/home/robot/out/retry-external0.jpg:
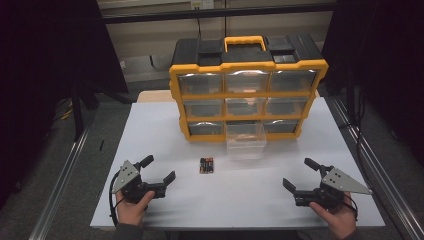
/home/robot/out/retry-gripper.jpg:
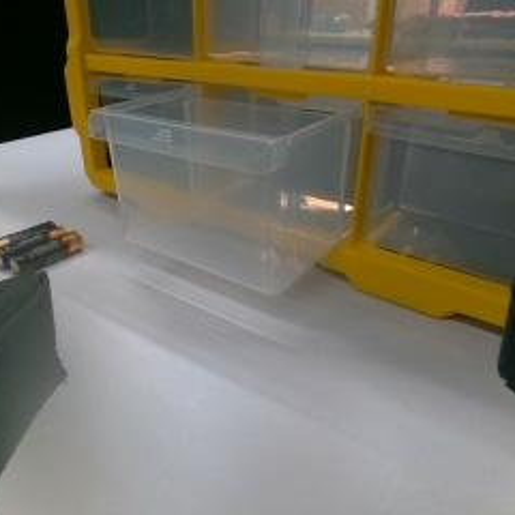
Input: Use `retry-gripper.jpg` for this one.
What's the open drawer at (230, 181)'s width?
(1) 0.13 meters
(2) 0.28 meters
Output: 1
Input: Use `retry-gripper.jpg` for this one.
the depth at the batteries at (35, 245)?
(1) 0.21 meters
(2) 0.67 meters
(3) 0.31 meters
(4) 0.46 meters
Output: 3
